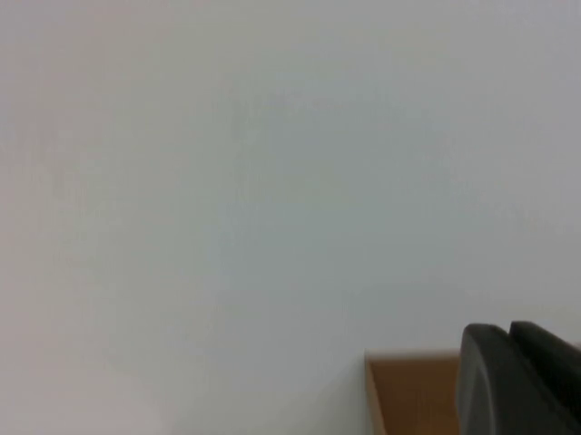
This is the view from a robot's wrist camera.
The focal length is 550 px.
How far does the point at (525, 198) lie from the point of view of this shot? 22.9 inches or so.
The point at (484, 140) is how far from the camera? That's 22.3 inches.
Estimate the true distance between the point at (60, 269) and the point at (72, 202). Around 2.9 inches, point to point.
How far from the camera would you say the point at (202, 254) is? I'd say 22.6 inches.
